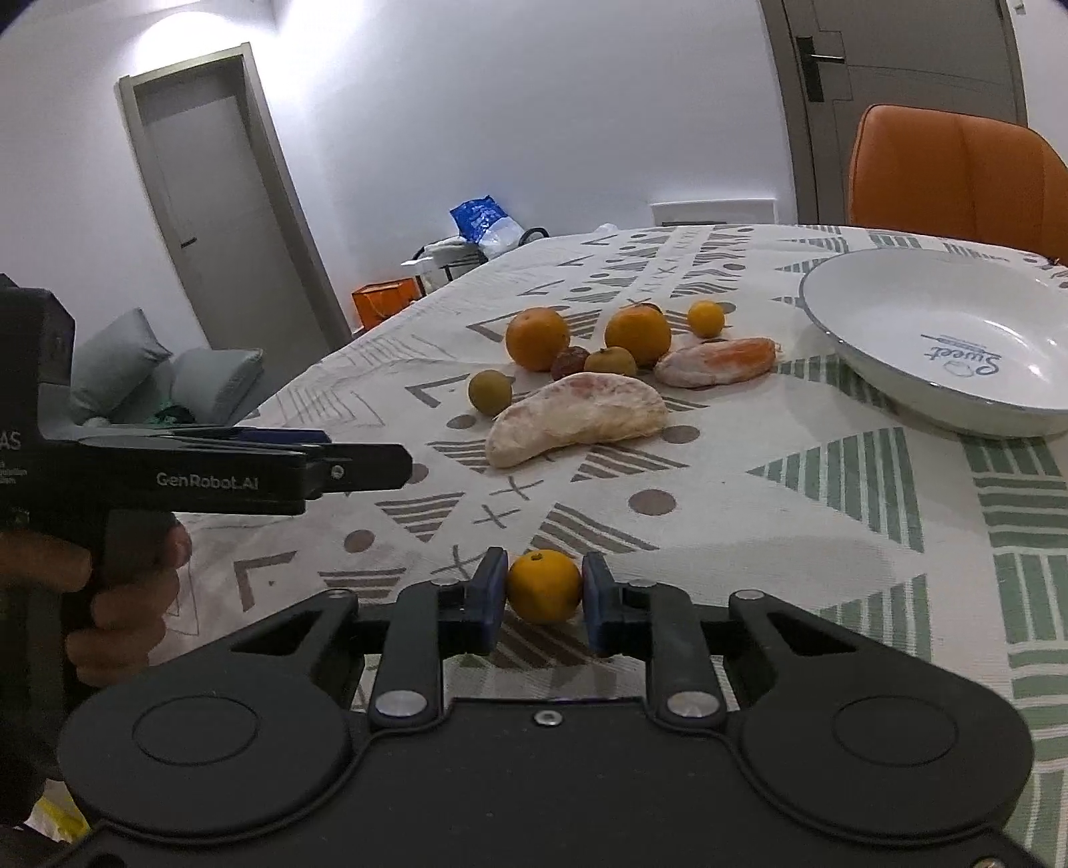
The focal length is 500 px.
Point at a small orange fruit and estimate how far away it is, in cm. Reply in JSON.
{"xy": [539, 332], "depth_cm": 30.0}
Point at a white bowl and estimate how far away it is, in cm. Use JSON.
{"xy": [966, 342], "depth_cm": 21.9}
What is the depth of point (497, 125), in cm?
174.5
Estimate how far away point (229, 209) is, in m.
2.07
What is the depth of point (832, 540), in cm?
15.5
